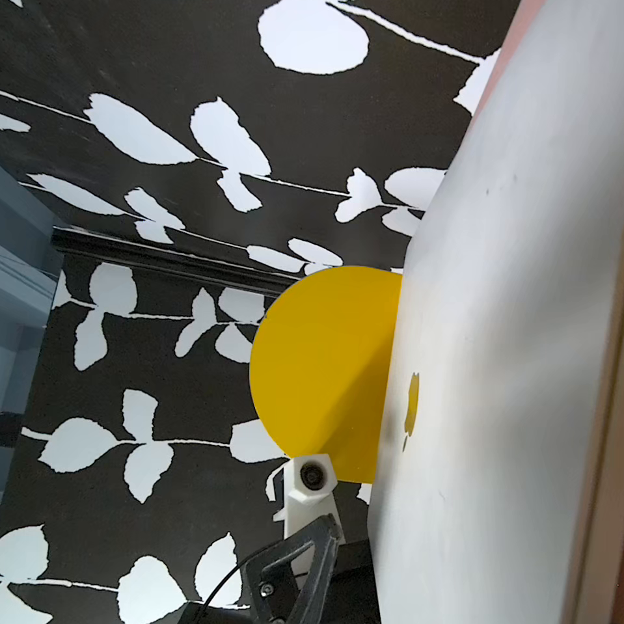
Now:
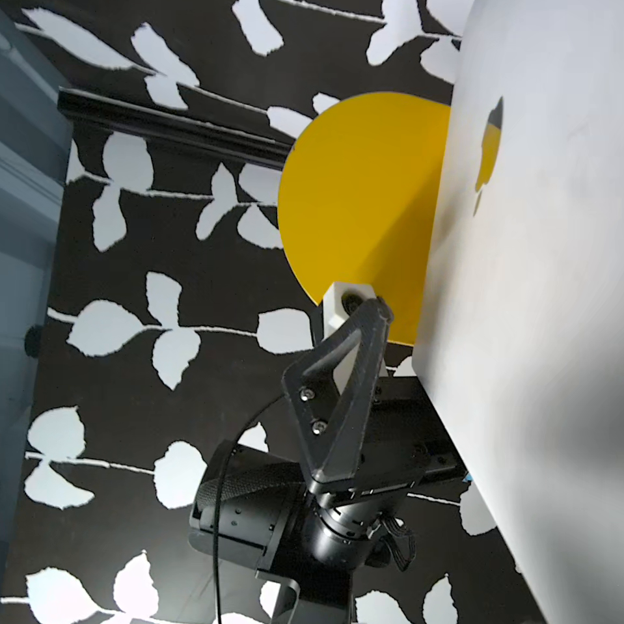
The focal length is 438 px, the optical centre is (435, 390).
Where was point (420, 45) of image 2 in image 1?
[381, 211]
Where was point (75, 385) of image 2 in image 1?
[42, 503]
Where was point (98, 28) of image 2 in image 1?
[95, 189]
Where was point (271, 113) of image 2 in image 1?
[250, 249]
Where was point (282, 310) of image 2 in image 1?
[254, 421]
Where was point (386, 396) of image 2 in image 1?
[342, 567]
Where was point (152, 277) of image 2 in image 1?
[129, 394]
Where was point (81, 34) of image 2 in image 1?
[79, 191]
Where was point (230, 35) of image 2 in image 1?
[214, 198]
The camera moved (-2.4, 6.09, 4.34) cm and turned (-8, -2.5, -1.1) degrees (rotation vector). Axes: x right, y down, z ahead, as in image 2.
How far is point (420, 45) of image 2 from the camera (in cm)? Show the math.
Match in image 1: (381, 211)
Lens distortion: small, but non-square pixels can throw off triangulation
Depth ≈ 46.2 cm
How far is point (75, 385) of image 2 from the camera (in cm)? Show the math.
Match in image 1: (42, 503)
Lens distortion: small, but non-square pixels can throw off triangulation
Depth ≈ 67.1 cm
